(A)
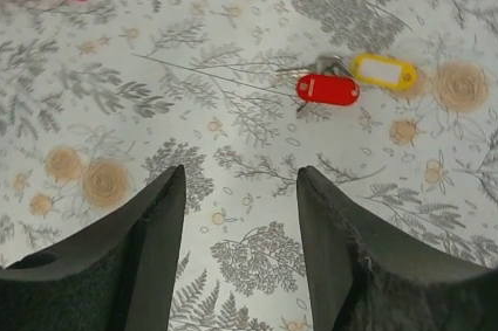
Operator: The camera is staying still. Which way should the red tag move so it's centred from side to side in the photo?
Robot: Left
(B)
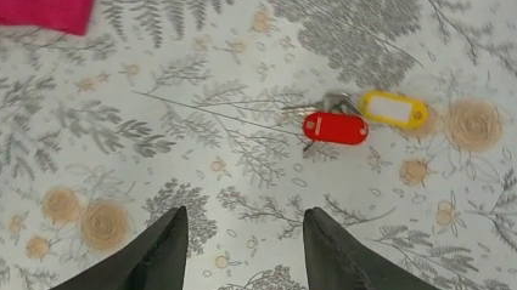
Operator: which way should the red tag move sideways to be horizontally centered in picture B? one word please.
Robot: Left
